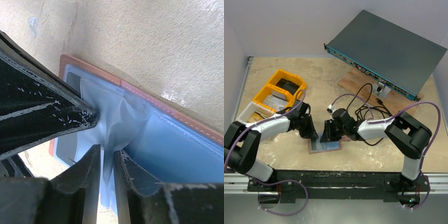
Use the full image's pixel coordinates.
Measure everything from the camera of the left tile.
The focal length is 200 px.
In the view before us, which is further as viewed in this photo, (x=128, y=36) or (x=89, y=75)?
(x=89, y=75)

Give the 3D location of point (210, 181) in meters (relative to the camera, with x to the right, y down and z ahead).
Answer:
(0.053, 0.037, 0.109)

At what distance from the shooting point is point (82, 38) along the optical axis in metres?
0.150

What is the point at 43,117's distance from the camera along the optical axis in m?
0.121

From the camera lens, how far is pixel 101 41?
14.0 cm

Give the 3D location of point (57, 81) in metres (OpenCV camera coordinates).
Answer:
(-0.034, -0.019, 0.125)

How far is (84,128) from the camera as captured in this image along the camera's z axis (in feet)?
0.456

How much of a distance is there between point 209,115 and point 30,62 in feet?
0.330

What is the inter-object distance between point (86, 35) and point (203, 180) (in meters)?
0.122

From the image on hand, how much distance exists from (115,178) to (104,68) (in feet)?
0.250

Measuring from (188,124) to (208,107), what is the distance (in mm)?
14

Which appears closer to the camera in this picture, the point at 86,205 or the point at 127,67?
the point at 86,205

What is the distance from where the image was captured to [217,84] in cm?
10.1

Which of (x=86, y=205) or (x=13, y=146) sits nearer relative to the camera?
(x=86, y=205)

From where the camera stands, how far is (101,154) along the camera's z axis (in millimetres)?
150

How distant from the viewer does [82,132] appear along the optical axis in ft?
0.520

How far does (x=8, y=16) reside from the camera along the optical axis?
0.209m
